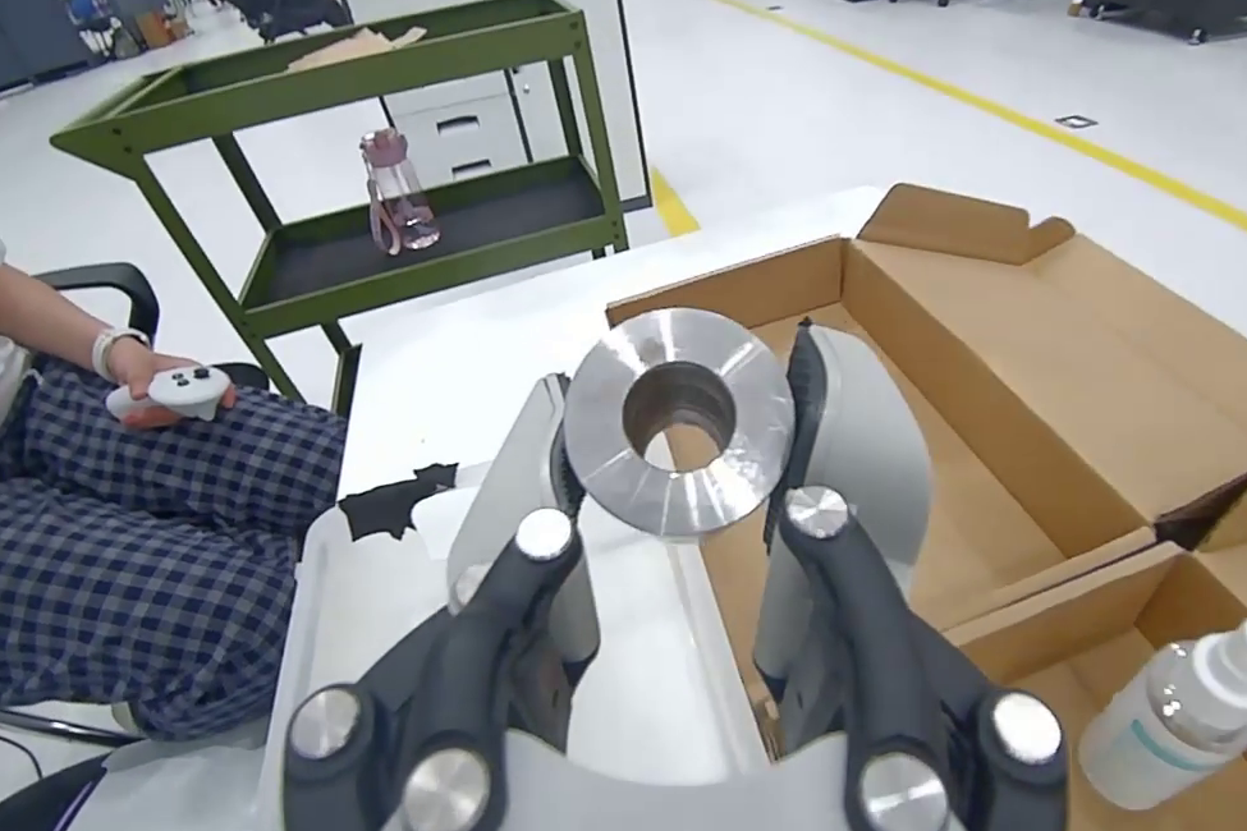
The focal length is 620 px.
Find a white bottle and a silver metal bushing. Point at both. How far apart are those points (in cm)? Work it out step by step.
White bottle: at (1199, 705), depth ≈ 19.2 cm
Silver metal bushing: at (652, 358), depth ≈ 11.0 cm
Offset across the image ≈ 20.9 cm
Depth offset = 19.2 − 11.0 = 8.2 cm
Distance = √(offset across the image² + depth offset²) = √(20.9² + 8.2²) = 22.5 cm
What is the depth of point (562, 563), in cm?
8.5
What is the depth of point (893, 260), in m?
0.490
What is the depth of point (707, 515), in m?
0.101
